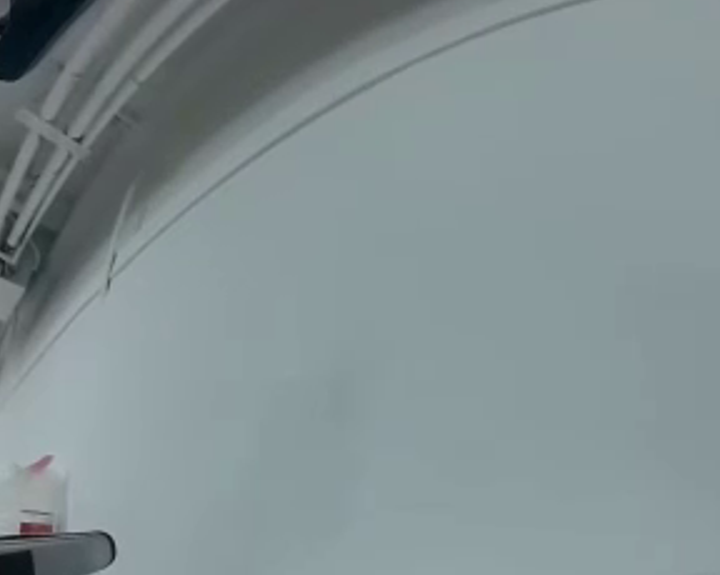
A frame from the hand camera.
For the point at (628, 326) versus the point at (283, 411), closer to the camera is the point at (628, 326).
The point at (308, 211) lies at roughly 82.3 cm from the camera.
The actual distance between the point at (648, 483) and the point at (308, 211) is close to 75.3 cm.
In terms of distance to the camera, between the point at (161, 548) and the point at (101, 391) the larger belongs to the point at (101, 391).
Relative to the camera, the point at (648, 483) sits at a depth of 27.8 cm.
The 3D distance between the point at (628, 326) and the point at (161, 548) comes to 92.4 cm.
